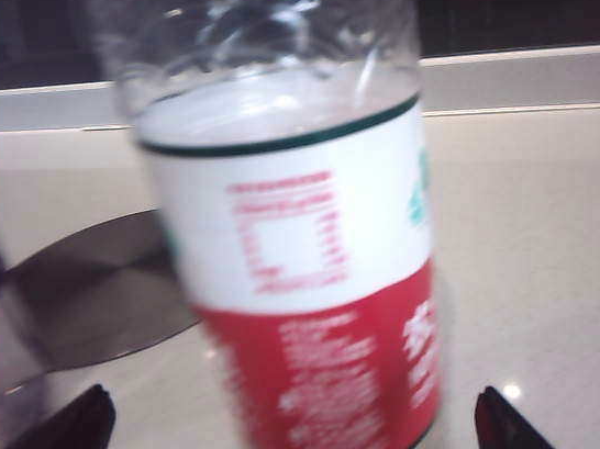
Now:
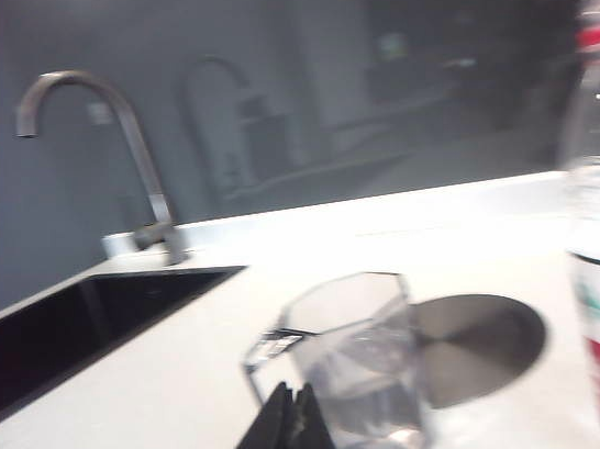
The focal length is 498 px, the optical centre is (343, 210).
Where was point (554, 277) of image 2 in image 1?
hidden
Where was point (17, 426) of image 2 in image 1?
out of view
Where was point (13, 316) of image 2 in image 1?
out of view
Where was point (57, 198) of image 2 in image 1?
out of view
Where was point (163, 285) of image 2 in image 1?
out of view
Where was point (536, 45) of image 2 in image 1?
out of view
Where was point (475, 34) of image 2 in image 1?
out of view
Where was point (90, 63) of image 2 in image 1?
out of view
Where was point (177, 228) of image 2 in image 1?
out of view
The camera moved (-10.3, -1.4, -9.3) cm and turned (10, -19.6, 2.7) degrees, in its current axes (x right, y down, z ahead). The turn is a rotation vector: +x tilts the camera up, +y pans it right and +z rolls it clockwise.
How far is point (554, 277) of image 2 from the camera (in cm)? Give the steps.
In image 1: hidden, so can't triangulate
Depth by eye ≈ 47.6 cm
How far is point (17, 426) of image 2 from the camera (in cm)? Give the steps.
In image 1: out of view, so can't triangulate
Depth by eye ≈ 49.9 cm
